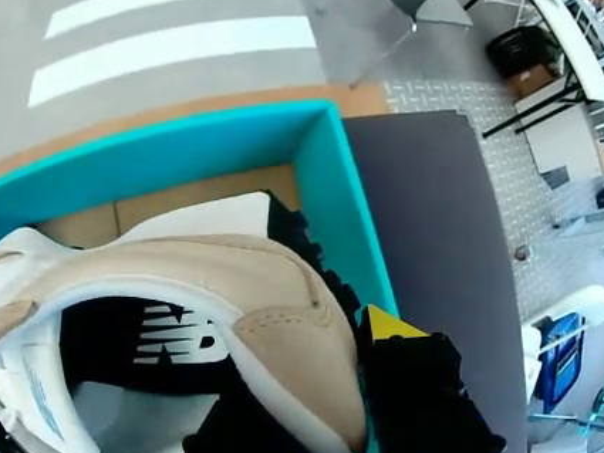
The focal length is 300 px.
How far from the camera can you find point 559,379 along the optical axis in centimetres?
117.8

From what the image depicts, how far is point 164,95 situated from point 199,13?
1.626 feet

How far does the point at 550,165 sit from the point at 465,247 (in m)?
1.752

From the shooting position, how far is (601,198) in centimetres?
172.6

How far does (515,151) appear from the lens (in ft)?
4.898

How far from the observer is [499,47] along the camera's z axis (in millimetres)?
1448

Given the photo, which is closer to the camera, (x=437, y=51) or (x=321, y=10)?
(x=321, y=10)

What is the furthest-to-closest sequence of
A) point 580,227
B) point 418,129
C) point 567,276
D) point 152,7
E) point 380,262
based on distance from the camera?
point 567,276, point 580,227, point 152,7, point 418,129, point 380,262

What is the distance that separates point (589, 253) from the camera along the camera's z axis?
1607mm

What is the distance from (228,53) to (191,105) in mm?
307

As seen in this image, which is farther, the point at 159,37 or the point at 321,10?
the point at 321,10

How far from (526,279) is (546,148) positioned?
86.6 cm

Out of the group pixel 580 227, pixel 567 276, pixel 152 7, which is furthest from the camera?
pixel 567 276

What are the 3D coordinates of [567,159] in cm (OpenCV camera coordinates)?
(162.5, -37.7, 127.2)

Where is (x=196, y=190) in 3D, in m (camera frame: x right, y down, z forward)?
(-0.114, -0.036, 0.309)

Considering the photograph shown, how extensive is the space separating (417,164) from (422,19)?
894 millimetres

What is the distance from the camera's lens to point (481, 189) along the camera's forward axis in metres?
0.414

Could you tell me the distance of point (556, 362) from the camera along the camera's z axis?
1176mm

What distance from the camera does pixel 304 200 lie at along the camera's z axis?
31.6 centimetres

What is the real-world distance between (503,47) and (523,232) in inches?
50.18

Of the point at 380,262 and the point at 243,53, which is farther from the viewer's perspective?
the point at 243,53

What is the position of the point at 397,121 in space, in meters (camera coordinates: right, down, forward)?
(0.134, -0.150, 0.392)

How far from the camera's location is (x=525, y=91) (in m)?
1.462
